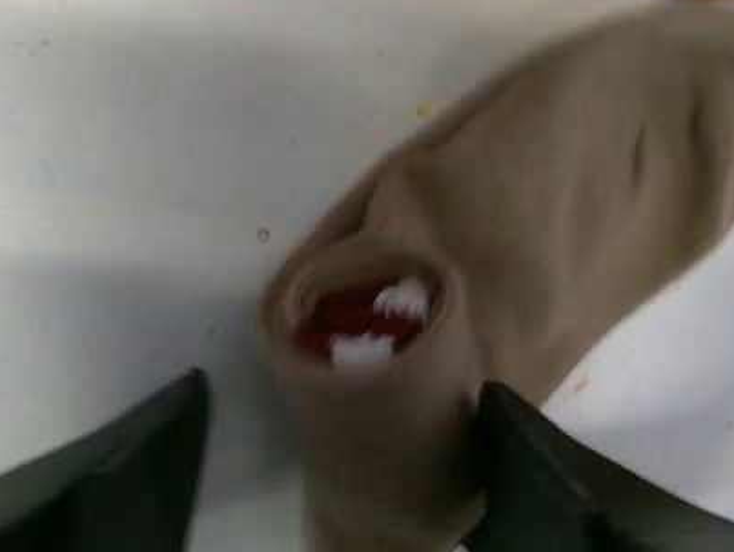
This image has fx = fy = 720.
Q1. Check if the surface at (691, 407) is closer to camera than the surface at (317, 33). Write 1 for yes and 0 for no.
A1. 0

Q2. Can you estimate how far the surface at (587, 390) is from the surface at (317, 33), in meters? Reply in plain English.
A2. The estimated distance from the surface at (587, 390) to the surface at (317, 33) is 0.124 m.

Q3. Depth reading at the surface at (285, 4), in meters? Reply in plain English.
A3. The surface at (285, 4) sits 0.138 m from the camera.

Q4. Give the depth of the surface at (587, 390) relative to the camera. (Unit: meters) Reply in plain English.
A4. As far as I can tell, the surface at (587, 390) is 0.202 m from the camera.

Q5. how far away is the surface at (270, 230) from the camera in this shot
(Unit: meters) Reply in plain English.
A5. From the viewpoint of this photo, the surface at (270, 230) is 0.149 m away.

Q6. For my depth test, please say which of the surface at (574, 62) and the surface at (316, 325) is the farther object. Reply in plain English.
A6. Of the surface at (574, 62) and the surface at (316, 325), the camera is farther from the surface at (574, 62).

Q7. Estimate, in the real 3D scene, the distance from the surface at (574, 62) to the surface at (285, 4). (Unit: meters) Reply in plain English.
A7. The 3D distance between the surface at (574, 62) and the surface at (285, 4) comes to 0.065 m.

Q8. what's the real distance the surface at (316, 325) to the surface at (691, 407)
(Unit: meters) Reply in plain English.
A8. The actual distance between the surface at (316, 325) and the surface at (691, 407) is close to 0.146 m.

